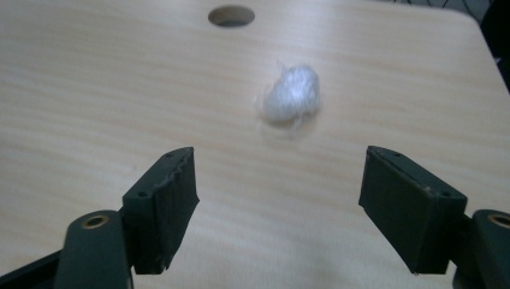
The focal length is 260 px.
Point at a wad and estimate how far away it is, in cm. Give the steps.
Position in the image: (291, 93)
Opposite edges: (262, 100), (319, 88)
Apparent span = √((319 - 262)² + (100 - 88)²) = 58 px
Actual span ≈ 4.4 cm
Distance from the camera = focal length × actual span / apparent span = 260 × 4.4 / 58 = 19.7 cm
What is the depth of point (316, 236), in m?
0.140
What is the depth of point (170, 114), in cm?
19.0
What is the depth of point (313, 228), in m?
0.142
